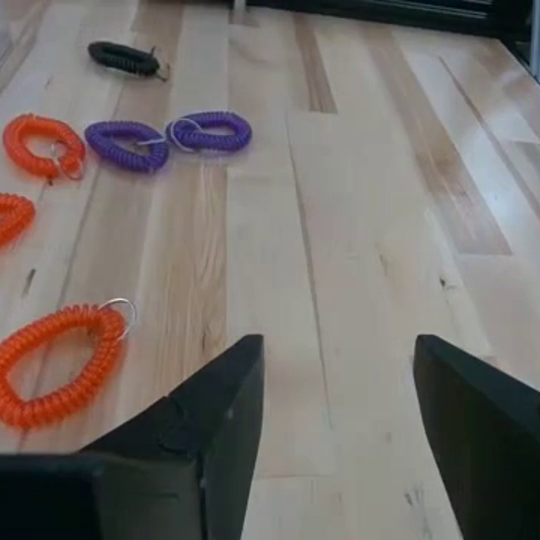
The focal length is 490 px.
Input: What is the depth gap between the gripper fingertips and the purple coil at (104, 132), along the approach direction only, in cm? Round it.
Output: About 23 centimetres.
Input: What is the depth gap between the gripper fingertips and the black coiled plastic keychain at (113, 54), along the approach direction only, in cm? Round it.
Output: About 33 centimetres.
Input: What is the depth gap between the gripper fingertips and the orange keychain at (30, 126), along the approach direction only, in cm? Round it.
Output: About 23 centimetres.
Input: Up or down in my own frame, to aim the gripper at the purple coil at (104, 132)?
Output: In gripper coordinates, the vertical direction toward the purple coil at (104, 132) is up.
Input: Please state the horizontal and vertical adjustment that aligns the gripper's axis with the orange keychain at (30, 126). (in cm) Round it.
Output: 18 centimetres left and 4 centimetres up in the gripper's own frame.
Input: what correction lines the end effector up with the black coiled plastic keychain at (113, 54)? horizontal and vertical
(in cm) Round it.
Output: About 16 centimetres left and 9 centimetres up.
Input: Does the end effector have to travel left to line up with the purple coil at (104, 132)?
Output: yep
